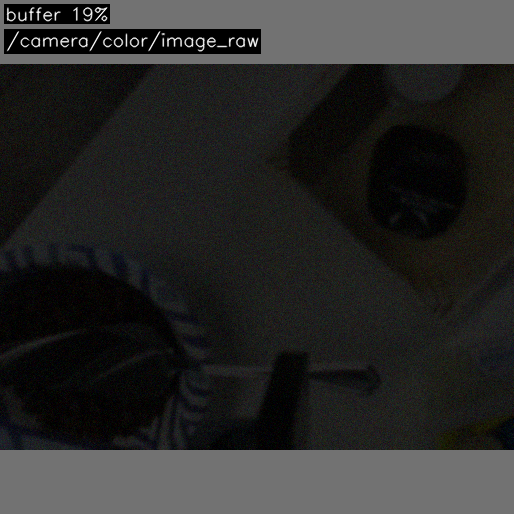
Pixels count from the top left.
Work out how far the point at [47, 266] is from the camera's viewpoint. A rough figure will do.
381 mm.
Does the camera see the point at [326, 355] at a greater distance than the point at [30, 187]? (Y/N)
N
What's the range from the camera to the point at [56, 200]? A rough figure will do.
403 mm or so.
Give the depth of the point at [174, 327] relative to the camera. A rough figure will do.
Around 376 mm.
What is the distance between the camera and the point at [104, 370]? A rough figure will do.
Somewhere near 395 mm.
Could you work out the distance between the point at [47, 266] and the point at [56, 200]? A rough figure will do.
Looks like 43 mm.
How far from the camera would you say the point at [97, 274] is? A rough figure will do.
It's 392 mm away.
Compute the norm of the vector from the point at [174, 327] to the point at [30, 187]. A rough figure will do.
~1097 mm
